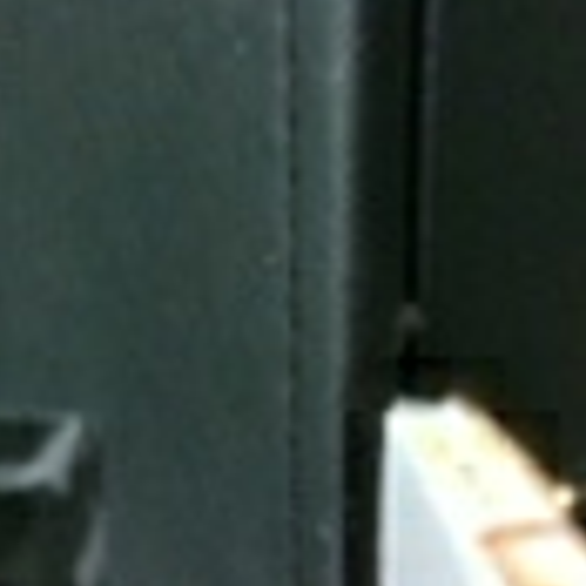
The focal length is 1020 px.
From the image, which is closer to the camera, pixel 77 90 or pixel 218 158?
pixel 218 158

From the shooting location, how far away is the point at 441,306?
0.068m

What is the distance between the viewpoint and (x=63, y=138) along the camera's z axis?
0.349 ft

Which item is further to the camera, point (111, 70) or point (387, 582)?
point (111, 70)

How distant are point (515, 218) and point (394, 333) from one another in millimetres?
12

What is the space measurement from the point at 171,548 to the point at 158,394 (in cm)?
1.6

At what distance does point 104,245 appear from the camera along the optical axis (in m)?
0.100

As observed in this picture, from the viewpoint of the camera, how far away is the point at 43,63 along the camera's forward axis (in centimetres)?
11.0

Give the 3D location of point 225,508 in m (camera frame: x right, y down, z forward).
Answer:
(-0.006, 0.018, 0.084)

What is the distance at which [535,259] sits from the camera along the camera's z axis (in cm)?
7.1

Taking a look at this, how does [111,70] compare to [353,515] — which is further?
[111,70]

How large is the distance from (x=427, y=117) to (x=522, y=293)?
15mm

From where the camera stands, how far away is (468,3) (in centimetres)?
6.4

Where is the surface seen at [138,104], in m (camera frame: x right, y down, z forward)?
(-0.013, -0.016, 0.087)

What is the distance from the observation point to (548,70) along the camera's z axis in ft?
0.223

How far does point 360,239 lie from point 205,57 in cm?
1.9

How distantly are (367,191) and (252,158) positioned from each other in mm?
10

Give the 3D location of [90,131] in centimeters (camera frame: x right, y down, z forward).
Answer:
(-1.9, -1.5, 9.8)

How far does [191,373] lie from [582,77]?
3.8 cm

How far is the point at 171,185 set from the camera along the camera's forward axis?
0.272ft

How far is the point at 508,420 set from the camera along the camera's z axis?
73mm
